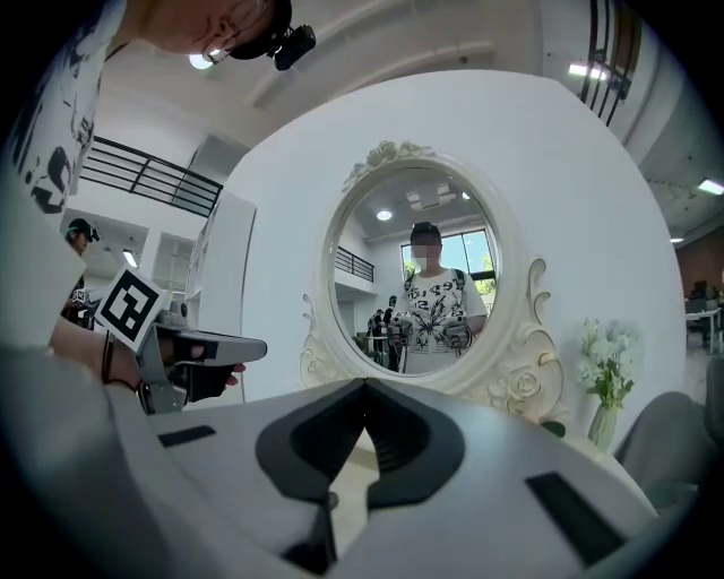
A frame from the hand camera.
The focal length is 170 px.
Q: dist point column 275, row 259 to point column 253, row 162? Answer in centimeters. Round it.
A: 182cm
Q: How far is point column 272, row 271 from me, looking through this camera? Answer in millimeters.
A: 740mm
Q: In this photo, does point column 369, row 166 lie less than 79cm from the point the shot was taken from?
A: Yes
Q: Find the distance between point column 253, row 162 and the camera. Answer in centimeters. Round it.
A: 153cm
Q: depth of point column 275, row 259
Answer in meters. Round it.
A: 0.74m
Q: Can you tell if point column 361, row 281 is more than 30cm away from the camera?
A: Yes
